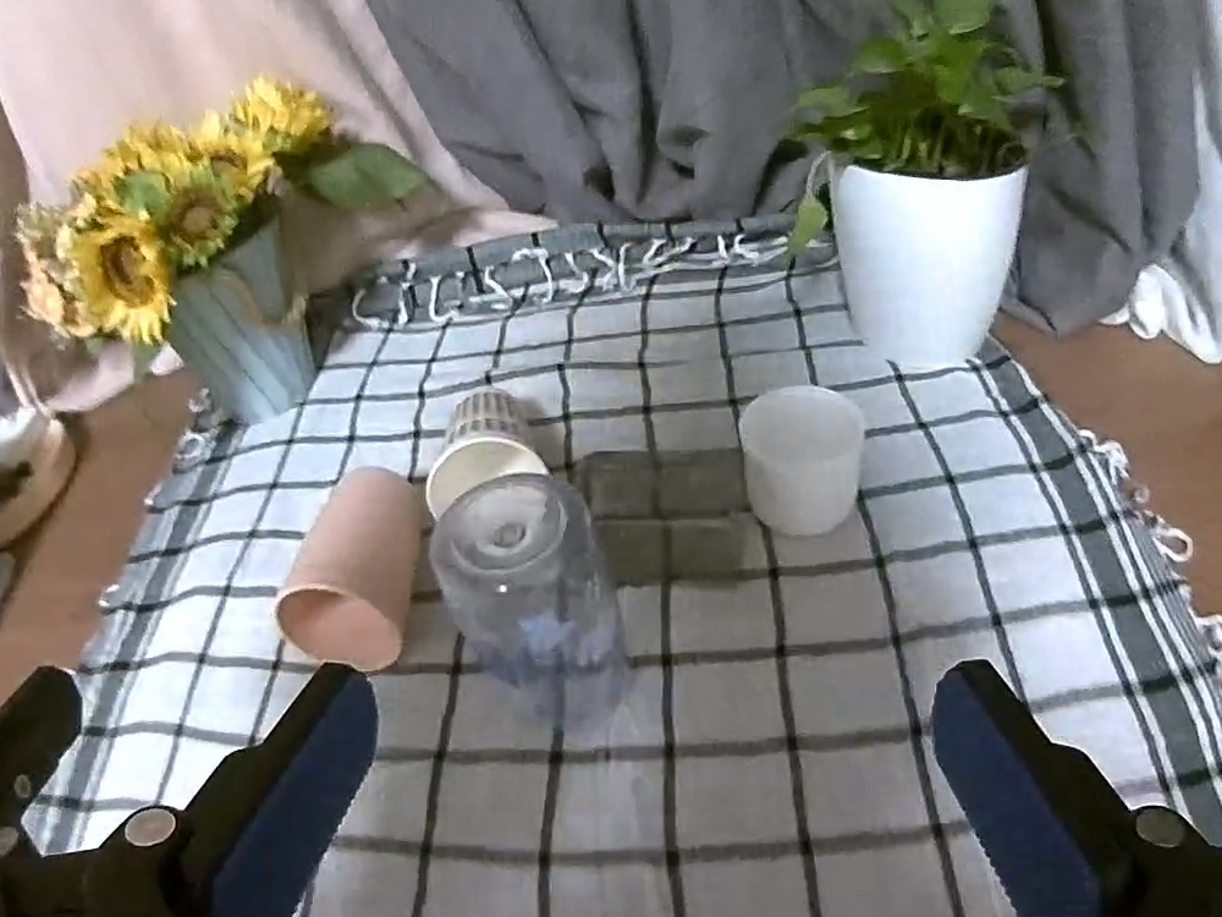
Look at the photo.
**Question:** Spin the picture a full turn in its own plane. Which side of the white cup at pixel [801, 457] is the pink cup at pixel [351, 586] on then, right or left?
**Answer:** Left.

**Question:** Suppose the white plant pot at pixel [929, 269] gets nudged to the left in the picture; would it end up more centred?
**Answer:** Yes.

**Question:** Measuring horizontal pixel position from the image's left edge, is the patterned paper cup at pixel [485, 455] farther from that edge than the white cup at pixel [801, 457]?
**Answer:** No.

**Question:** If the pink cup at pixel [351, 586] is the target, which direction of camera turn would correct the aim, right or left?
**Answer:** Left.

